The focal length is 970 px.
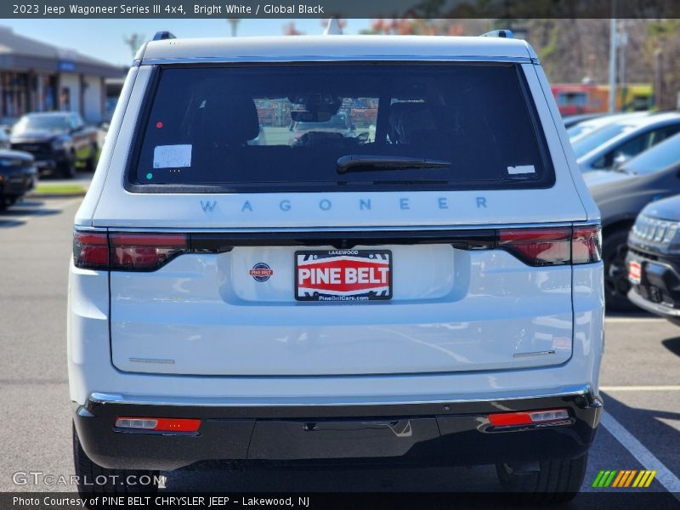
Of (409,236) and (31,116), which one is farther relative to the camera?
(31,116)

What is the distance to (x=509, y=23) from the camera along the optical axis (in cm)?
4556

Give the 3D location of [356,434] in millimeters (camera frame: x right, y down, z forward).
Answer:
(58, 628, 3402)

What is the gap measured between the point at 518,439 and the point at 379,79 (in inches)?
56.2

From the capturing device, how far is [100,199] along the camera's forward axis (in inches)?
135

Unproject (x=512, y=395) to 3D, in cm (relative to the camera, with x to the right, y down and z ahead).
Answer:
(61, 50, 344)

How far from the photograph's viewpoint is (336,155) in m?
3.52

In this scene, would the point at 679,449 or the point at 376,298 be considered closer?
the point at 376,298

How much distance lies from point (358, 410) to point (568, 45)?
239ft

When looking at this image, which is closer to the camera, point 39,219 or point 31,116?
point 39,219

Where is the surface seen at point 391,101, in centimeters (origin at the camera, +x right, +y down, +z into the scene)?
(20, -58, 370)

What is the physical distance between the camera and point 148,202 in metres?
3.39

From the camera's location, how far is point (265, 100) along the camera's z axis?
3703 millimetres

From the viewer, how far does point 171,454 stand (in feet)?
11.3

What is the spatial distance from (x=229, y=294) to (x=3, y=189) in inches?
587

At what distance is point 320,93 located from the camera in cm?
369

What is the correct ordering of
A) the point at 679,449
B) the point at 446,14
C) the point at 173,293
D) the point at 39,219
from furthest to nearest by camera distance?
the point at 446,14 → the point at 39,219 → the point at 679,449 → the point at 173,293

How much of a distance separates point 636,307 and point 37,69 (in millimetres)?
43248

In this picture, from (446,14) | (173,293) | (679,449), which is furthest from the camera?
(446,14)

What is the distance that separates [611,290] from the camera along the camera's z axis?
8906 millimetres

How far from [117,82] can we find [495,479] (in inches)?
2836

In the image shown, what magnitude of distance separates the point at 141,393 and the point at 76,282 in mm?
469

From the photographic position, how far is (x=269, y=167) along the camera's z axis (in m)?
3.49
